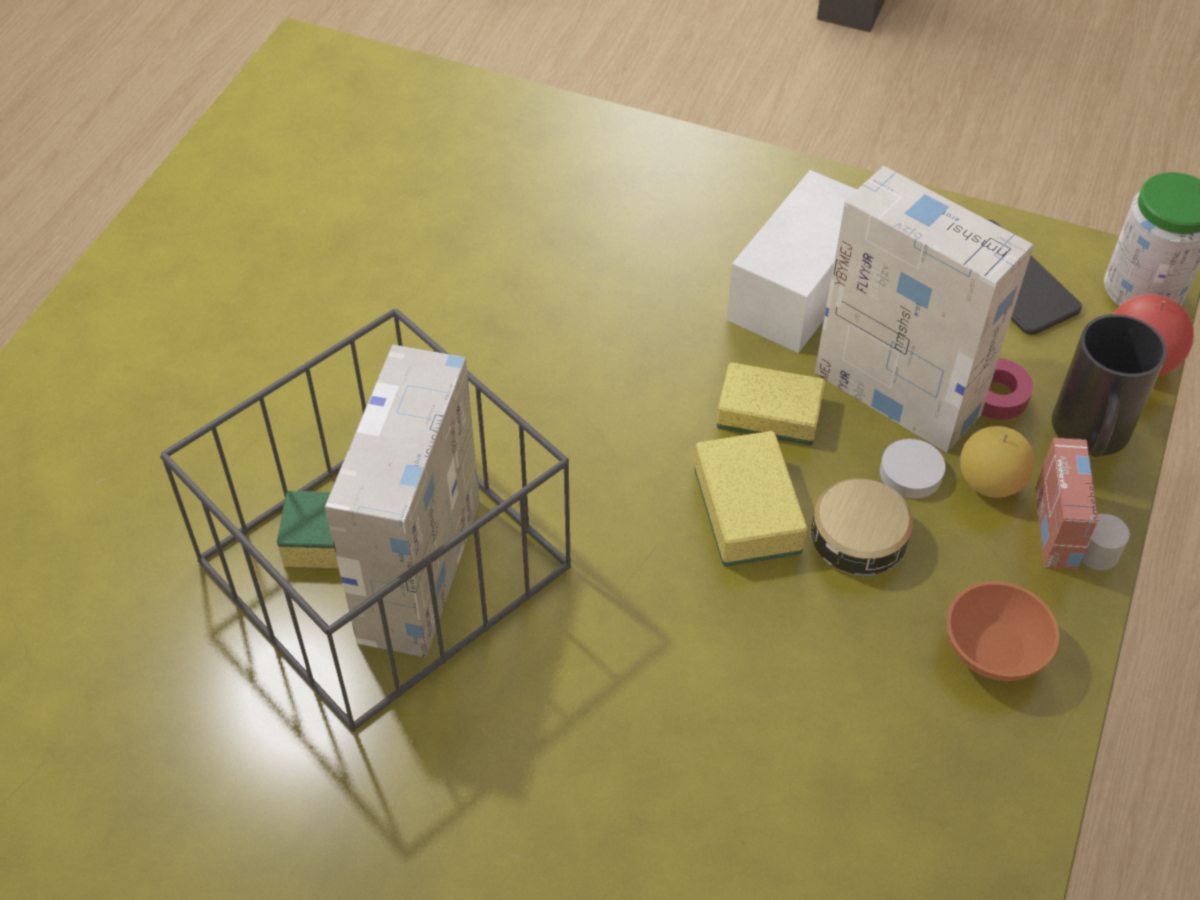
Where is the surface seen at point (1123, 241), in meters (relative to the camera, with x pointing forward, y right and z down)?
(1.499, 0.506, -0.201)

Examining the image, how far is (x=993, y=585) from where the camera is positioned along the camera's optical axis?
1303 millimetres

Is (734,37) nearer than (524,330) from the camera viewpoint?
No

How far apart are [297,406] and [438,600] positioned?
0.907ft

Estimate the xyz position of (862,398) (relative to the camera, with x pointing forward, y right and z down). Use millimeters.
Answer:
(1462, 247, -49)

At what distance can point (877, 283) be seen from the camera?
1.349m

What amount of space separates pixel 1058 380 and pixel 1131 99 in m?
1.522

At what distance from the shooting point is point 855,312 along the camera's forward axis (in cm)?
139.2

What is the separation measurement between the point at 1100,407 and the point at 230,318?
82.8 centimetres

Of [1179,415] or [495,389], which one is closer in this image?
[495,389]

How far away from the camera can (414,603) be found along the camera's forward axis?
4.029ft

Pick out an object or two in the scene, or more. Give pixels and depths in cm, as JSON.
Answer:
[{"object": "sponge", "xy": [749, 499], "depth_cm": 134.8}, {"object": "box", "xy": [790, 265], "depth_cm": 146.7}]

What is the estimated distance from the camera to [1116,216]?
2610mm

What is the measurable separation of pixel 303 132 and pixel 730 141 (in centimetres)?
46.8

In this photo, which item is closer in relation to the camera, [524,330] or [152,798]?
[152,798]

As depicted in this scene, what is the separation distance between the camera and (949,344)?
1.335 metres

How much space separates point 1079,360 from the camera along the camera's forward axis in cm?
137.0

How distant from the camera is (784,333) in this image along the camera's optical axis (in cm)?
149.5
